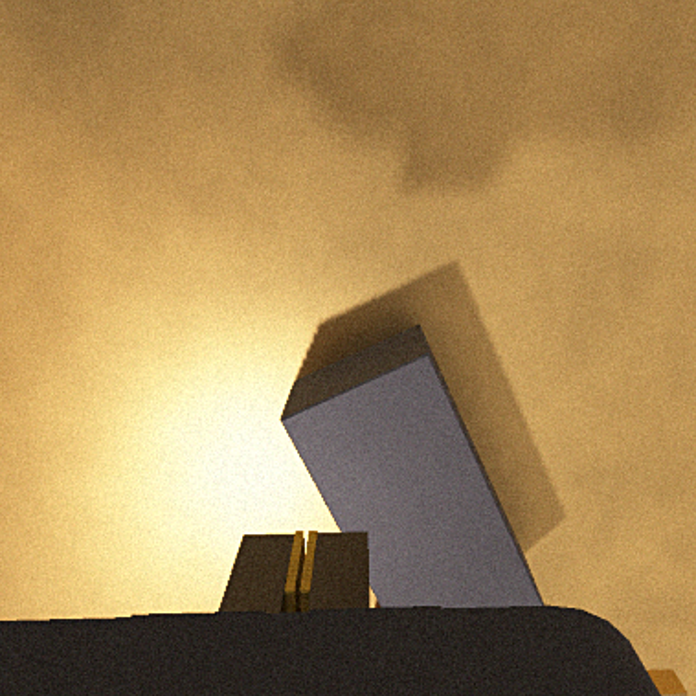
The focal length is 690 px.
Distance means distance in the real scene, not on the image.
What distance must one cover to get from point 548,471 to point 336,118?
0.522 feet

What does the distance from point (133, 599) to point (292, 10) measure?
0.240 meters

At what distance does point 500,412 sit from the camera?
0.272m

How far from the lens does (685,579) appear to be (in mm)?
287

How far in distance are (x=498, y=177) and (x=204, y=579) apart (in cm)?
20.2

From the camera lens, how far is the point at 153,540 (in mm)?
290

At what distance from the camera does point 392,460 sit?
22.9 cm

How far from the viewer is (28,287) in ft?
0.874

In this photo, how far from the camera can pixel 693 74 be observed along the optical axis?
0.789 ft

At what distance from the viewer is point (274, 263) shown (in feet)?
0.857

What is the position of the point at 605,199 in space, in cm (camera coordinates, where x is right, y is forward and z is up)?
(9.4, 25.1, 5.4)

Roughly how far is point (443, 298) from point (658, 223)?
8.4cm

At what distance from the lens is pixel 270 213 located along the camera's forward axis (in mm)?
257

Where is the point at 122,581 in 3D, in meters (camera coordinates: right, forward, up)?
(-0.096, 0.295, -0.099)
